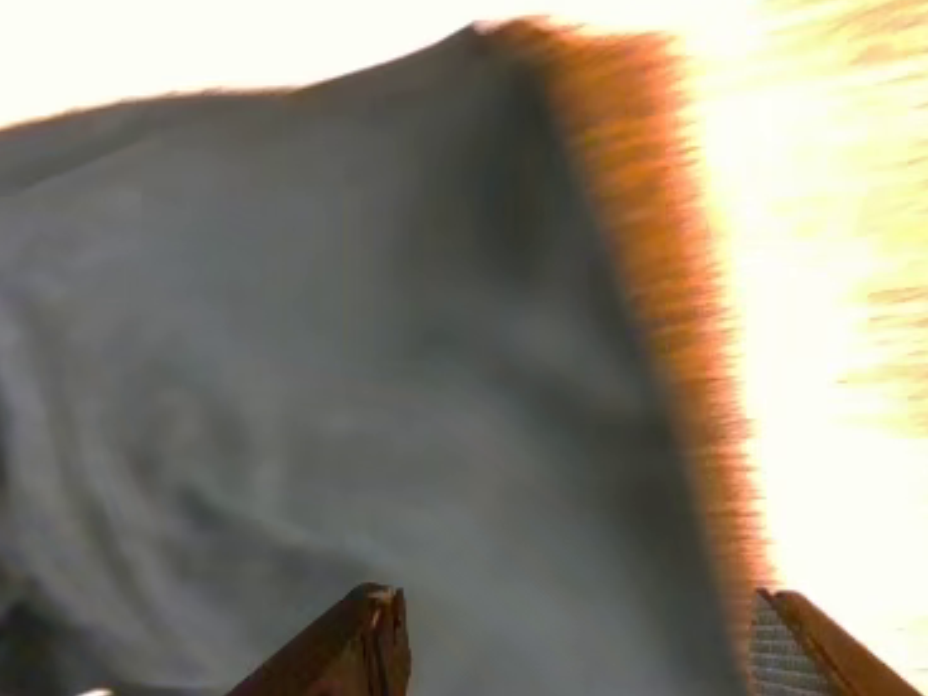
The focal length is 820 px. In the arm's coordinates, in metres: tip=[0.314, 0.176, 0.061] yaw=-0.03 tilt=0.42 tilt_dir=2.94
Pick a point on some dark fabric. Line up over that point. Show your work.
Dark fabric: at (213, 361)
Where the gripper would land: (730, 388)
Error right in the picture ≈ -0.131 m
Error up in the picture ≈ -0.016 m, ignoring height (the point only appears above the landing spot because of the viewpoint)
Picture right, in the arm's axes = (cos(yaw), sin(yaw)) = (cos(-0.03), sin(-0.03)) = (1.000, -0.030)
Picture up, in the arm's axes = (-sin(yaw), cos(yaw)) = (0.030, 1.000)
Move = error right * picture right + error up * picture up = -0.131 * (1.000, -0.030) + (-0.016) * (0.030, 1.000) = (-0.131, -0.012) m
Goal = tip + move = (0.314, 0.176) + (-0.131, -0.012) = (0.183, 0.164) m
Length of the move = sqrt((-0.131)^2 + (-0.012)^2) = 0.132 m
Lined up to begin with (within 0.02 m)? 0.132 >= 0.02, so no
